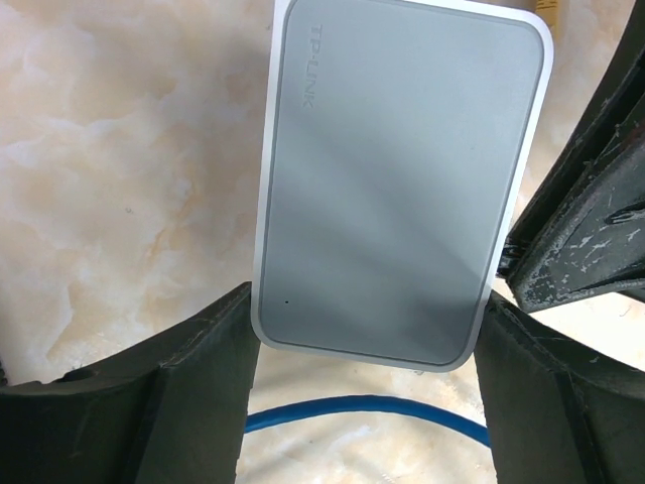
(1) Give me the range from the camera to the spot at pixel x=607, y=48. (Unit: m)
Solution: 0.194
(2) The spot at pixel x=473, y=246 is how far from the camera (m)?
Solution: 0.121
(3) Which sits in front relative to the camera, the spot at pixel x=545, y=461 or the spot at pixel x=374, y=151?
Solution: spot at pixel x=545, y=461
(4) Estimate the camera's range to the spot at pixel x=329, y=165. (Unit: m)
Solution: 0.120
(5) How long would a straight line from the spot at pixel x=534, y=22 to the spot at pixel x=439, y=315 be (m)?
Solution: 0.083
(6) Compute the depth of the spot at pixel x=439, y=315 in camera coordinates. (Unit: m)
Solution: 0.126
(7) Is the spot at pixel x=534, y=22 nearer than 0.07 metres to the camera or not? (Y/N)
Solution: N.
